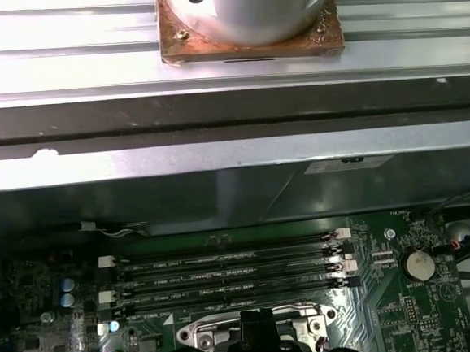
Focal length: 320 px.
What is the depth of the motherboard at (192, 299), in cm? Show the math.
Actual size ≈ 29.7 cm
Edges: (7, 300), (464, 299)
Size in pixels = √((464 - 7)² + (300 - 299)²) = 457 px
Depth = focal length × actual size / size in pixels = 320 × 29.7 / 457 = 20.8 cm
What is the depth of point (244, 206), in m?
0.16
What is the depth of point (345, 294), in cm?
21.2
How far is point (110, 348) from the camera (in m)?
0.19
